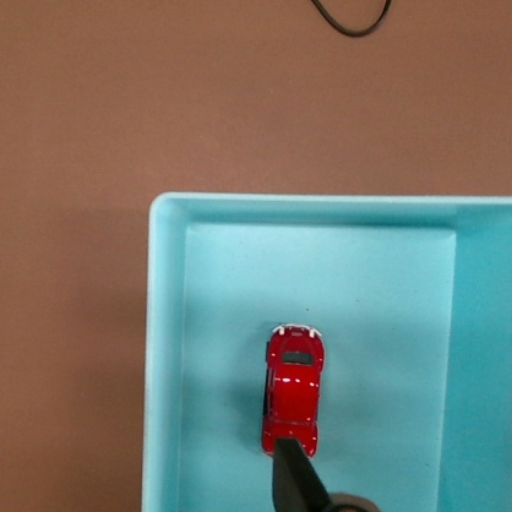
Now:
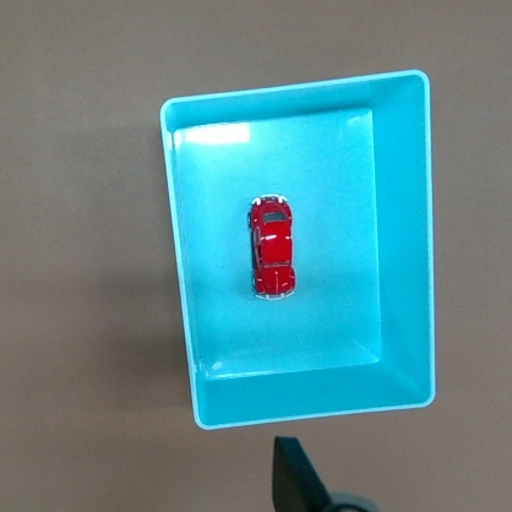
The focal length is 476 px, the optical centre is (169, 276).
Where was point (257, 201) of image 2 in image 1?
[281, 330]
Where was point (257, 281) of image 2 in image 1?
[265, 434]
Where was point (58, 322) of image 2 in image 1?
[14, 430]
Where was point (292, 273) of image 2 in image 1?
[313, 433]
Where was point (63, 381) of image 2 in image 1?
[9, 502]
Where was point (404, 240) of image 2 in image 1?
[483, 429]
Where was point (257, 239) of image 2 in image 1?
[272, 380]
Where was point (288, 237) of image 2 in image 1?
[314, 383]
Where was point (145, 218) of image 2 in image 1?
[136, 324]
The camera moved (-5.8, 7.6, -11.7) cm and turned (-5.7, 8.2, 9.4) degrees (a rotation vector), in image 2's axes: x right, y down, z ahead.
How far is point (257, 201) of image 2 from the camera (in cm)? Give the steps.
In image 1: (281, 330)
Lens distortion: small
Corrected for the turn = (281, 330) rotated by (5.7, -8.2, -9.4) degrees = (214, 269)
Parallax in y = 269 - 201 = 68 px
Pixels from centre = 269 - 276 = -7 px
Depth = (focal length * move down - pixels from centre * move ahead) / parallax = (476 * 7.6 - (-7) * (-11.7)) / 68 = (3617.6 - 81.9) / 68 = 3535.7 / 68 = 52.0 cm
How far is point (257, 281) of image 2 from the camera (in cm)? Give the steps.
In image 1: (265, 434)
Lens distortion: small
Corrected for the turn = (265, 434) rotated by (5.7, -8.2, -9.4) degrees = (214, 369)
Parallax in y = 369 - 281 = 88 px
Pixels from centre = 369 - 276 = 93 px
Depth = (focal length * move down - pixels from centre * move ahead) / parallax = (476 * 7.6 - 93 * (-11.7)) / 88 = (3617.6 - (-1088.1)) / 88 = 4705.7 / 88 = 53.5 cm
